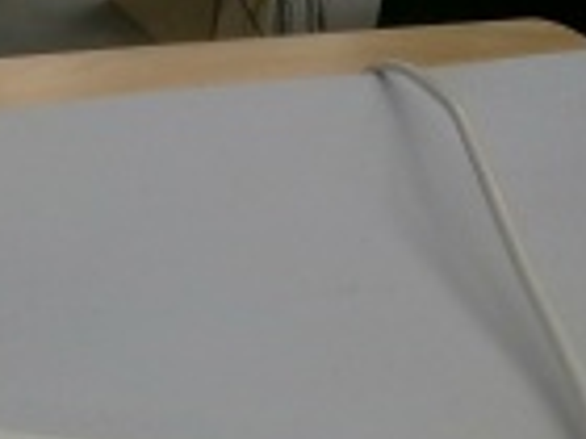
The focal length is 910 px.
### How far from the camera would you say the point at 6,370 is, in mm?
approx. 282 millimeters

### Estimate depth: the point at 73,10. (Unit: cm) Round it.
approx. 210 centimeters

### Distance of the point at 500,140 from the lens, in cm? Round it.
approx. 52 centimeters

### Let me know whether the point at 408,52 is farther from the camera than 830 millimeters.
no

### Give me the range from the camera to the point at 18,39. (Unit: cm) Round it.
approx. 190 centimeters

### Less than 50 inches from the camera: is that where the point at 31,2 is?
no

